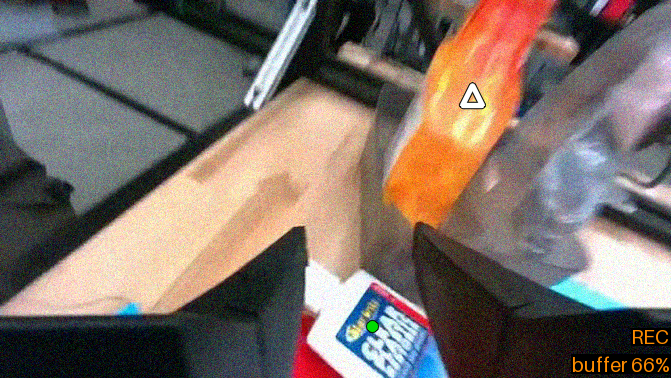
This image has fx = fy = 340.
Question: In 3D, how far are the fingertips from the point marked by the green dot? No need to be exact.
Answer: About 113 millimetres.

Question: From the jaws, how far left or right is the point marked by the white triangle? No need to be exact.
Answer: Around 78 millimetres right.

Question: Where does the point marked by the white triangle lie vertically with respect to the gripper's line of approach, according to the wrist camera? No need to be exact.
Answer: Just 35 millimetres up.

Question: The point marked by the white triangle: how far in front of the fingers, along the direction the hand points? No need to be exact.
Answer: Estimated 126 millimetres.

